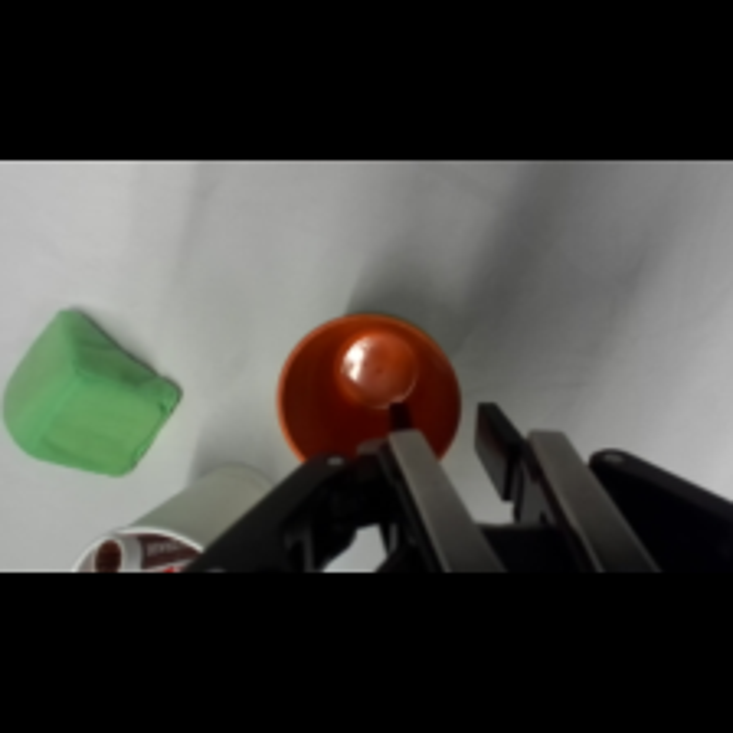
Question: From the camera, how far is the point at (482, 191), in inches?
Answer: It's roughly 9.6 in from the lens.

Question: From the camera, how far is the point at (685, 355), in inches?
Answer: It's roughly 10.0 in from the lens.

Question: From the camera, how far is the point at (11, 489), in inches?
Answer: It's roughly 12.1 in from the lens.

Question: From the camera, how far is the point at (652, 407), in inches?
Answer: It's roughly 10.2 in from the lens.

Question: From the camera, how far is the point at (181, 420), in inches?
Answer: It's roughly 11.3 in from the lens.

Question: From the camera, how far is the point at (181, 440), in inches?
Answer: It's roughly 11.4 in from the lens.

